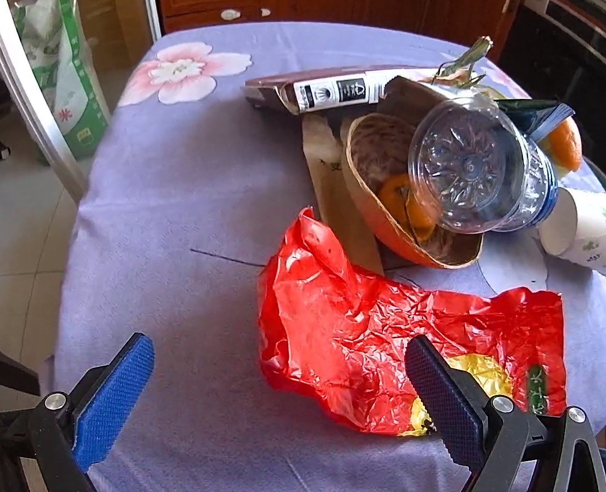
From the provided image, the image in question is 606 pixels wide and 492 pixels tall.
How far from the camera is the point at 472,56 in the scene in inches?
4.86

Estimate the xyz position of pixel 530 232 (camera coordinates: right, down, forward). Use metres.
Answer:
(0.189, -0.012, 0.206)

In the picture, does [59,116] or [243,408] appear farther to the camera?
[59,116]

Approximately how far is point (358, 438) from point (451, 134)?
148 millimetres

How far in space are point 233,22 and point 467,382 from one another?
1450 millimetres

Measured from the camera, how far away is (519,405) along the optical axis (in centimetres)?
12.7

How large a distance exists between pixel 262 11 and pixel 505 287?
1.381 m

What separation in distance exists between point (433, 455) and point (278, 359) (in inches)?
4.04

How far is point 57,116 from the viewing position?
0.672m

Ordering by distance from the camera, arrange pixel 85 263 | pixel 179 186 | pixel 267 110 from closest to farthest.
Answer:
1. pixel 85 263
2. pixel 179 186
3. pixel 267 110

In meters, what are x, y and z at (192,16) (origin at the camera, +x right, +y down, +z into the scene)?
(-0.441, -0.980, 0.992)

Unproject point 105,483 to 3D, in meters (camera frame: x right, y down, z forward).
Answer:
(-0.093, 0.116, 0.094)

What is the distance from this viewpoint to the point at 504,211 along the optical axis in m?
0.119

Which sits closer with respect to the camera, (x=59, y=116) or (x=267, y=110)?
(x=267, y=110)

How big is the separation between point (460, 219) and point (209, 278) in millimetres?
133

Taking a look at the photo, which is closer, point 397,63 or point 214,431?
point 214,431

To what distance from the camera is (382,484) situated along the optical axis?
0.357ft

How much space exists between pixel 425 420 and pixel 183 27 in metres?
1.476

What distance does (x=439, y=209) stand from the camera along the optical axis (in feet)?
0.472

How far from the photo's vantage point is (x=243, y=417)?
0.407 feet

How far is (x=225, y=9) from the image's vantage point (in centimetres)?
100.5

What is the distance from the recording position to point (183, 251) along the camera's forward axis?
0.169 m

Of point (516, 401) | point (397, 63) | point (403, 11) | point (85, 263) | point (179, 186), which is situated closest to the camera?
point (516, 401)
